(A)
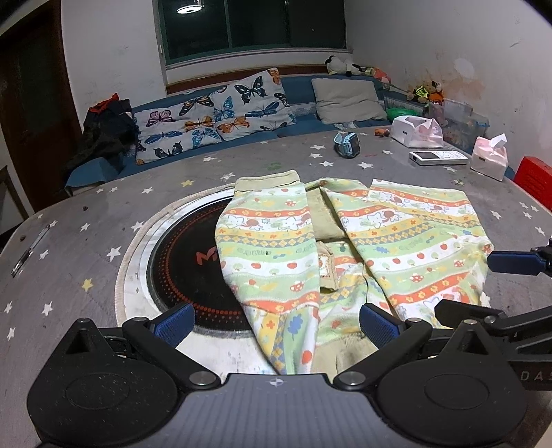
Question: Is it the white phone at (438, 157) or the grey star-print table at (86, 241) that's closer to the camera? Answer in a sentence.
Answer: Between the grey star-print table at (86, 241) and the white phone at (438, 157), the nearer to the camera turns out to be the grey star-print table.

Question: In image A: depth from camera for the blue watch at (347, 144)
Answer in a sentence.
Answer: Seen from the camera, the blue watch at (347, 144) lies at a depth of 45.1 cm.

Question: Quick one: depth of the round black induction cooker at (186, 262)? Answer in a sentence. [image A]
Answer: Looking through the camera, the round black induction cooker at (186, 262) is about 28.9 cm away.

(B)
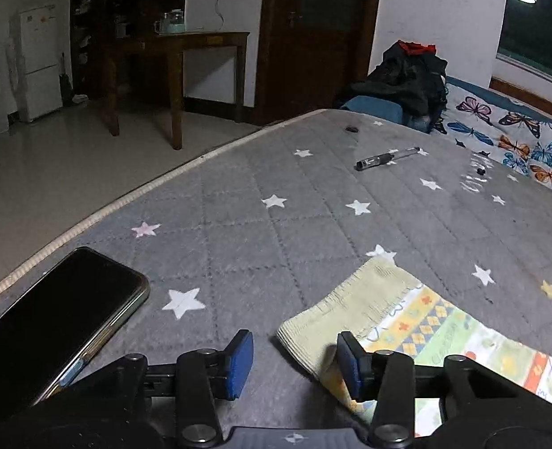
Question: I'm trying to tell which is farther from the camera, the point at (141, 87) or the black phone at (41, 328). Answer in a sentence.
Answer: Given the point at (141, 87) and the black phone at (41, 328), the farther one from the lens is the point at (141, 87).

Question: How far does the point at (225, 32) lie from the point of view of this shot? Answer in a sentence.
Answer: The estimated depth of the point at (225, 32) from the camera is 234.3 cm.

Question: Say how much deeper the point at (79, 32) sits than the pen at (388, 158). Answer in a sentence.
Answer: The offset in depth of the point at (79, 32) relative to the pen at (388, 158) is 265.7 cm.

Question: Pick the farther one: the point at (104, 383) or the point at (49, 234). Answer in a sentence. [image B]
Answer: Between the point at (49, 234) and the point at (104, 383), the one that lies farther from the camera is the point at (49, 234).

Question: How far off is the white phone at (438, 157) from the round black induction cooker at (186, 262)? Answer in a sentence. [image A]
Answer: A straight line from the round black induction cooker at (186, 262) to the white phone at (438, 157) would be 51.2 cm long.

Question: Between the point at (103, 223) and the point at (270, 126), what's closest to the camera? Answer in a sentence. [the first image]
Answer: Comparing the point at (103, 223) and the point at (270, 126), the smaller distance from the camera belongs to the point at (103, 223).

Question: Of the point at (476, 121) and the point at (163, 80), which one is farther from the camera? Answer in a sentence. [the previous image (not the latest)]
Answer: Comparing the point at (476, 121) and the point at (163, 80), the more distant object is the point at (163, 80).

